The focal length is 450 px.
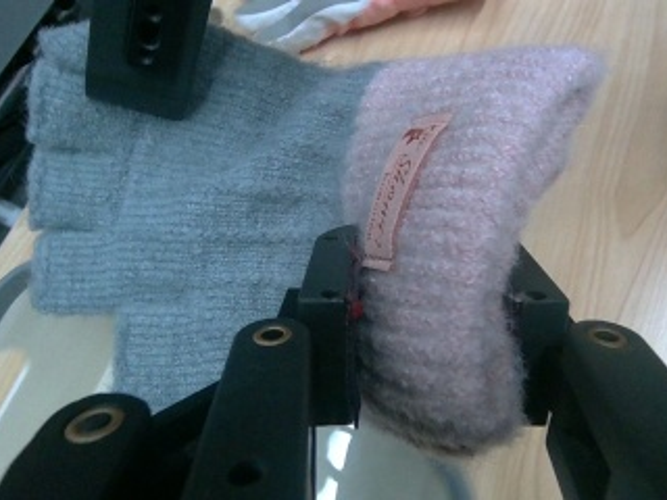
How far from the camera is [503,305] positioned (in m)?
0.078

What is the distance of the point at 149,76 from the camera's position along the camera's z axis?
110mm

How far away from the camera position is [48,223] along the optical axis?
0.421ft

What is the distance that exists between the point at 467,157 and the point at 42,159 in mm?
104

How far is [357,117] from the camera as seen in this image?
4.85 inches

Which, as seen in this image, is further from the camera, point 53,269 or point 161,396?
point 53,269

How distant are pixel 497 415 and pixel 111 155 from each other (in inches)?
4.57

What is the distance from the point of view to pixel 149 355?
109 millimetres

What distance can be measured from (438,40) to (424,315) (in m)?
0.290

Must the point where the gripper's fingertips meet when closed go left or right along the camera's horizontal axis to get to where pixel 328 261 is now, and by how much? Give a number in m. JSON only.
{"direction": "left", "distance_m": 0.020}

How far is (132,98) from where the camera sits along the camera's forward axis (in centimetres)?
10.8

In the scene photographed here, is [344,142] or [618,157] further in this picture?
[618,157]

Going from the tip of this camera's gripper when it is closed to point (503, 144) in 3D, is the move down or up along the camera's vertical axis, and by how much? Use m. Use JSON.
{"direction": "up", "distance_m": 0.027}

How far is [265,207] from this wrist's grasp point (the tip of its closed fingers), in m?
0.042

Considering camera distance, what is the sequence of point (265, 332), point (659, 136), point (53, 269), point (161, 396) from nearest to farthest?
point (265, 332)
point (161, 396)
point (53, 269)
point (659, 136)

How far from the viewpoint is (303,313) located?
0.076 m

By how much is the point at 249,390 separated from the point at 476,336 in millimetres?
39

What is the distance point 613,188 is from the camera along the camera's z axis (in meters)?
0.229

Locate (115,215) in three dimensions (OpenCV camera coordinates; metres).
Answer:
(-0.059, -0.009, 0.129)

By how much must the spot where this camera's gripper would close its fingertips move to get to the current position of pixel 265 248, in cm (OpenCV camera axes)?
(-3.6, -0.8, 0.1)

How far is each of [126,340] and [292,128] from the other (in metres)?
0.071

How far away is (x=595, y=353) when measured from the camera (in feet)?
0.211

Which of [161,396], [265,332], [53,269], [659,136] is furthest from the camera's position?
[659,136]

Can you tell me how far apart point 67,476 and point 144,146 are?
3.90 inches

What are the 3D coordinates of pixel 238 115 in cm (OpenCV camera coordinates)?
(-2.7, -3.9, 13.5)

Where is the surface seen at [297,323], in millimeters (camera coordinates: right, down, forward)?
(-6, 12, 75)

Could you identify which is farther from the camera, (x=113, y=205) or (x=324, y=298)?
(x=113, y=205)
